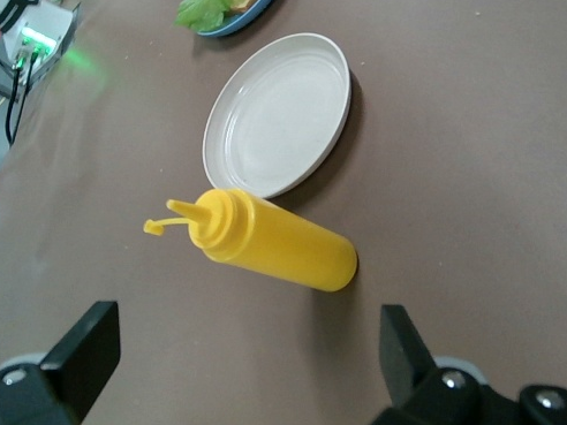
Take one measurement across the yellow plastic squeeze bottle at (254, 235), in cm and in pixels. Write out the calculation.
Physical span: about 4.3 cm
Endpoints: (242, 266), (269, 203)
Span in the image = sqrt((269 - 242)^2 + (266 - 203)^2) = 69 px
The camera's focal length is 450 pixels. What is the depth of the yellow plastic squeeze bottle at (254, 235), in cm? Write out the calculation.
Distance = focal length * physical span / span in the image = 450 * 4.3 / 69 = 28.0 cm
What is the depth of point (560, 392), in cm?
9.6
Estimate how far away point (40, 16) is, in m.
1.128
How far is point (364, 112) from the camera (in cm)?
42.4
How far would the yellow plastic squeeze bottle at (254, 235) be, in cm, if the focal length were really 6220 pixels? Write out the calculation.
Distance = focal length * physical span / span in the image = 6220 * 4.3 / 69 = 387.6 cm
